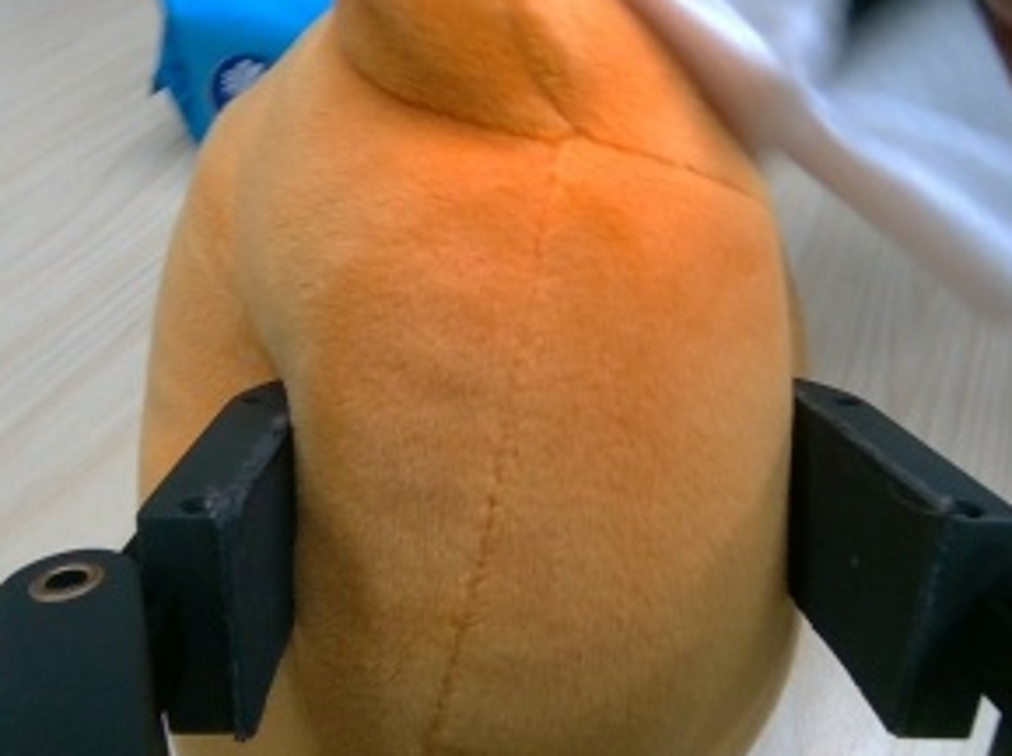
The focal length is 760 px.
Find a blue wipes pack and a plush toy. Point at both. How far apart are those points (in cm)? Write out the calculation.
Blue wipes pack: pixel (243, 1), depth ≈ 26.6 cm
Plush toy: pixel (474, 253), depth ≈ 7.4 cm
Gap in the image plane ≈ 14.5 cm
Depth gap = 26.6 - 7.4 = 19.2 cm
Distance = √(gap in the image plane² + depth gap²) = √(14.5² + 19.2²) = 24.1 cm
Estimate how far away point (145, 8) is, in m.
0.42
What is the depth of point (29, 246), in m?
0.27
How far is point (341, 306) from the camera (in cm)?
7.6
